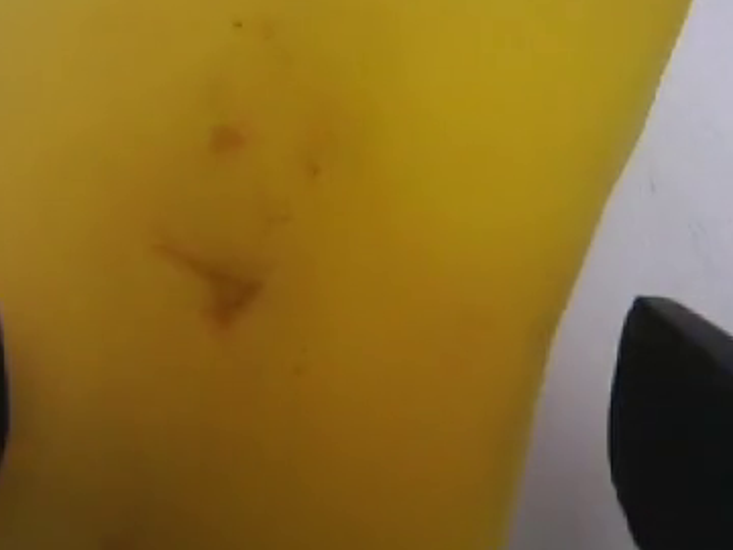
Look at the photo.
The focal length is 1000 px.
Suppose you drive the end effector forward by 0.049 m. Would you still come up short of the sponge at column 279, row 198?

Nope

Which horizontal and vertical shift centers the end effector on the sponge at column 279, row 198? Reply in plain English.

You point straight at the sponge at column 279, row 198 after moving 0.00 m left and 0.02 m up.

